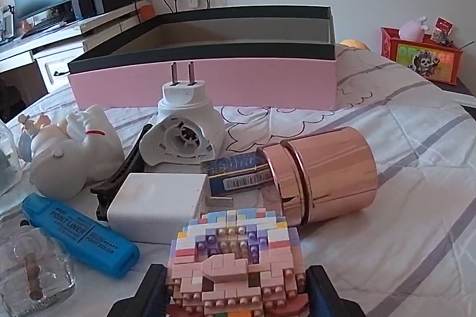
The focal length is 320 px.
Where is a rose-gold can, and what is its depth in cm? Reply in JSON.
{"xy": [324, 174], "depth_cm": 14.3}
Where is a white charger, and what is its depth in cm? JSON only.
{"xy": [152, 206], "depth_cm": 16.2}
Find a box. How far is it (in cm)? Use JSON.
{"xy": [253, 55], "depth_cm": 25.0}
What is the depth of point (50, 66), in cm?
108.8
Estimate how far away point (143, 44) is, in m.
0.435
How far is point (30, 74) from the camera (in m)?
1.833
